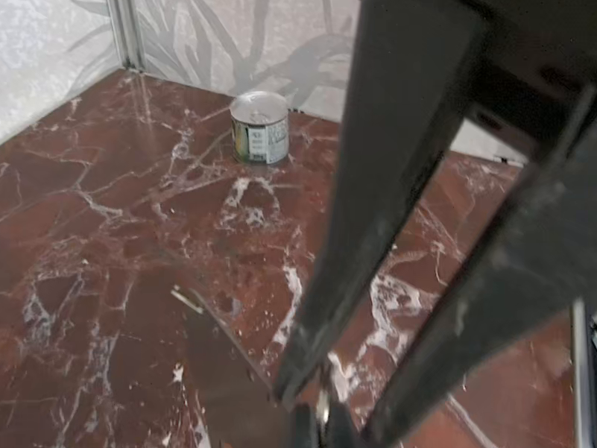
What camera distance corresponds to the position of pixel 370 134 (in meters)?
0.09

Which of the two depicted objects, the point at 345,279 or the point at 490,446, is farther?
the point at 490,446

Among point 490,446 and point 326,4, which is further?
point 326,4

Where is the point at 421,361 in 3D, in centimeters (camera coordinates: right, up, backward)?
(2.2, -2.2, -9.3)

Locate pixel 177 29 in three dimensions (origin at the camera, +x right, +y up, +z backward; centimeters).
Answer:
(-20.4, 31.2, -83.0)

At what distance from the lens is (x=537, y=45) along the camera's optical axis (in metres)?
0.08

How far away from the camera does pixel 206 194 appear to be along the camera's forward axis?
0.61 m

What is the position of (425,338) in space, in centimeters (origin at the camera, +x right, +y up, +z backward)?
(2.3, -1.9, -9.3)

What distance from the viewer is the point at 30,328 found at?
0.48 meters

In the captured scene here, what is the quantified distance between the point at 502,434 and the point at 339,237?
382 mm

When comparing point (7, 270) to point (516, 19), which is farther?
point (7, 270)

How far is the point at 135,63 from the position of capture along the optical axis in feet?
2.90

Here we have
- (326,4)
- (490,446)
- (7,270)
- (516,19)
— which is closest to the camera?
(516,19)

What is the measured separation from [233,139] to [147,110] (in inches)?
6.80

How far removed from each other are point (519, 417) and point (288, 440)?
39.4 cm

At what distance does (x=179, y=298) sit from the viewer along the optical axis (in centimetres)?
46.8

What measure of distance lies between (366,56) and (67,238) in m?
0.54

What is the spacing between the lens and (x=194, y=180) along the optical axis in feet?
2.05

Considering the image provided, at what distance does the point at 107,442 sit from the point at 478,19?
1.363 feet

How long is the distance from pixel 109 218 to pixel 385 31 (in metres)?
0.55

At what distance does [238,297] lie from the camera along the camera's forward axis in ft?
1.65

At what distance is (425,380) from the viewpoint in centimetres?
9.3

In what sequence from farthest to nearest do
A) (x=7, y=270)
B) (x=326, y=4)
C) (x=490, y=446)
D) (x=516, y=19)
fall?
1. (x=326, y=4)
2. (x=7, y=270)
3. (x=490, y=446)
4. (x=516, y=19)
